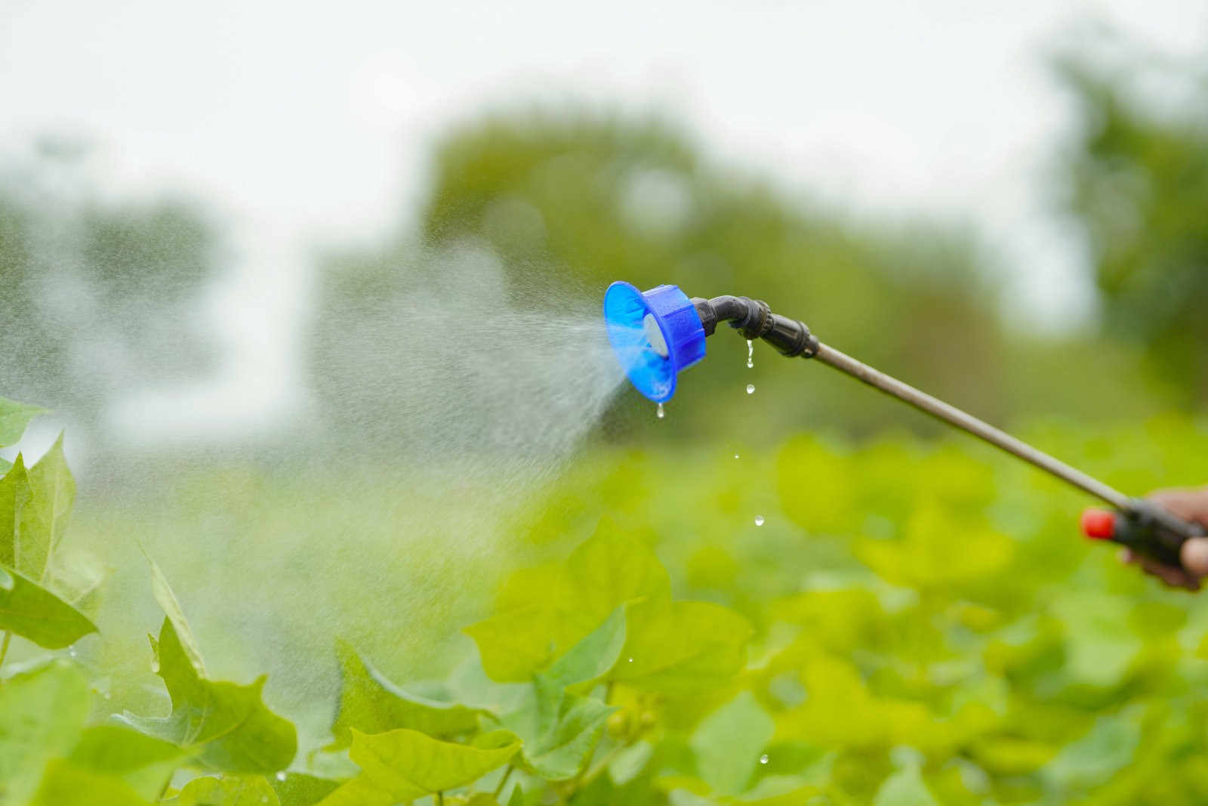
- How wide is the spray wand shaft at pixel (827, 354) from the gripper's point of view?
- 1.0 centimeters
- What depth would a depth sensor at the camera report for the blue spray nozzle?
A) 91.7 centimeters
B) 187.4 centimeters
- A) 91.7 centimeters
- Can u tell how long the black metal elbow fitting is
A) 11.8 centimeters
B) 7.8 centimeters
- B) 7.8 centimeters
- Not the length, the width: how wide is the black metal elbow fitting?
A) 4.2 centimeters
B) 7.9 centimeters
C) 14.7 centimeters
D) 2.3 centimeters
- D) 2.3 centimeters
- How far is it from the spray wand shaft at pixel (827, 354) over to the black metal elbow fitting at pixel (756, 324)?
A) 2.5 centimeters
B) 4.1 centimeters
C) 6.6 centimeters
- C) 6.6 centimeters
